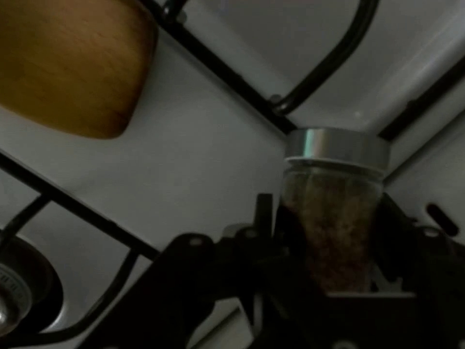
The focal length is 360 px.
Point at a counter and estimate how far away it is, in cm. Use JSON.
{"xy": [175, 167], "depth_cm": 18.3}
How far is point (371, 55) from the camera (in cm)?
17.4
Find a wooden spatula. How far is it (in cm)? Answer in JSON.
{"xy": [53, 67], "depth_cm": 14.9}
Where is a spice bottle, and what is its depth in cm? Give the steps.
Position in the image: (335, 186)
Edges: (280, 201), (373, 216)
Size in the image = sqrt((373 - 280)**2 + (216 - 201)**2) = 94 px
Physical size ~ 3.8 cm
Distance from the camera = focal length * physical size / size in the image = 360 * 3.8 / 94 = 14.6 cm
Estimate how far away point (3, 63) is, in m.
0.148
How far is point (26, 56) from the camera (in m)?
0.147
